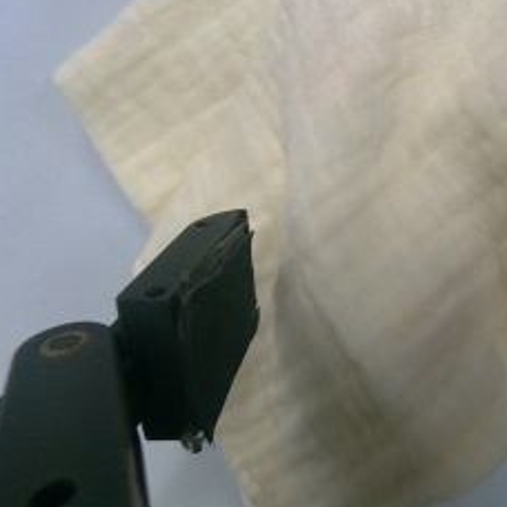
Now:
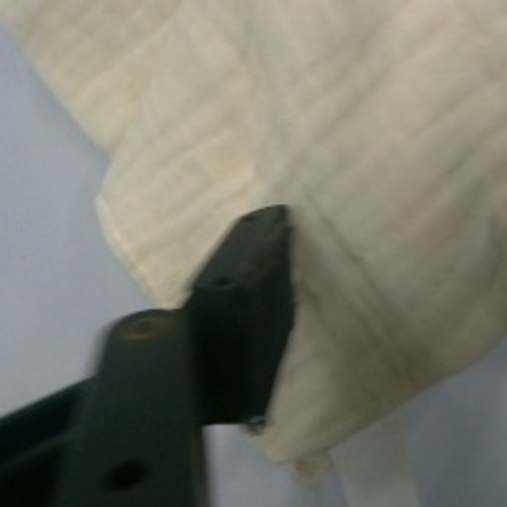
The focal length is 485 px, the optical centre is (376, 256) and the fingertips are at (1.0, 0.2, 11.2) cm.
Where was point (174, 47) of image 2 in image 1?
[226, 133]
